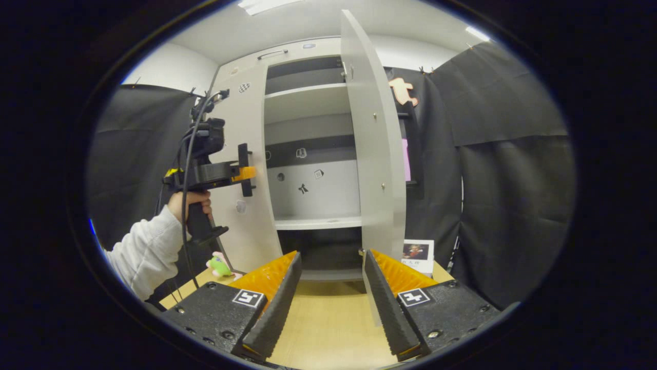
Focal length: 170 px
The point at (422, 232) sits 98 cm from the camera.
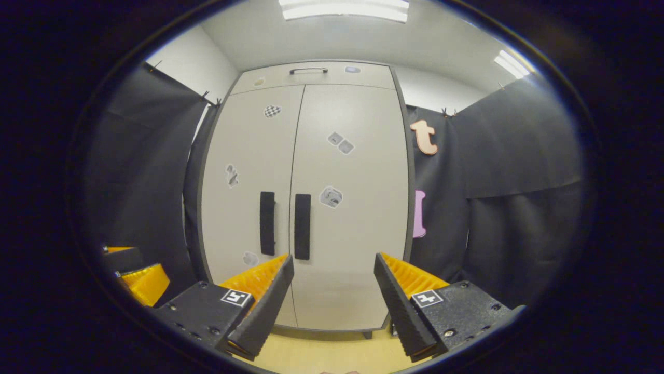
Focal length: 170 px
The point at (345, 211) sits 34 cm from the camera.
